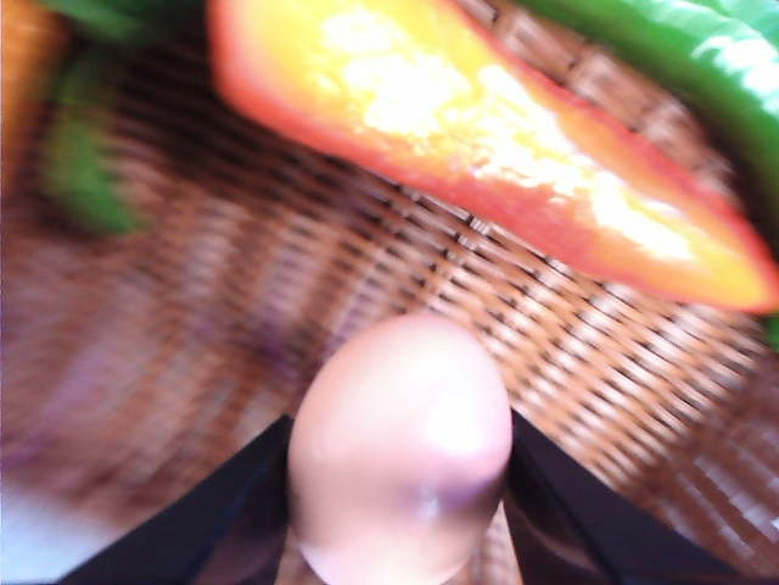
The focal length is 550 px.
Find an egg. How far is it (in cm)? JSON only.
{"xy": [402, 439], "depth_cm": 8.3}
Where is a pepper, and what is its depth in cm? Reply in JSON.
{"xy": [391, 85], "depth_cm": 9.6}
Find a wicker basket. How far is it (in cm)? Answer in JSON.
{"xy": [161, 341], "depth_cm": 16.1}
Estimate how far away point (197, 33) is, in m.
0.128
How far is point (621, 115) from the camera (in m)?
0.134
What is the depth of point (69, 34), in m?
0.107
